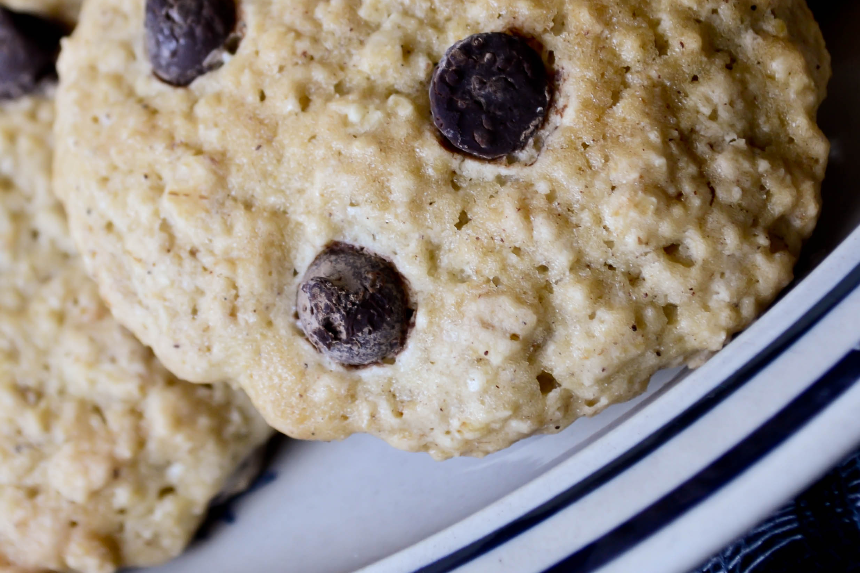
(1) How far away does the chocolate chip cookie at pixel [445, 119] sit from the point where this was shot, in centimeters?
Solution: 15.2 cm.
